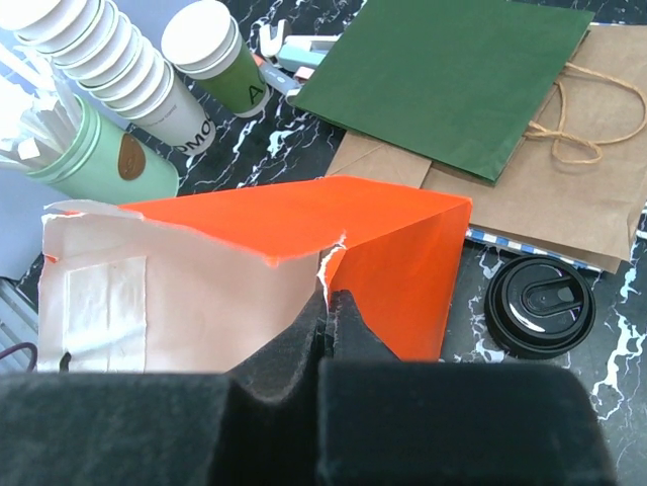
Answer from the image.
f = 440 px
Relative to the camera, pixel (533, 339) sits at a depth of 0.351 metres.
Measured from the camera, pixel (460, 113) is 0.439 metres away.
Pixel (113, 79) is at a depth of 0.471 metres.
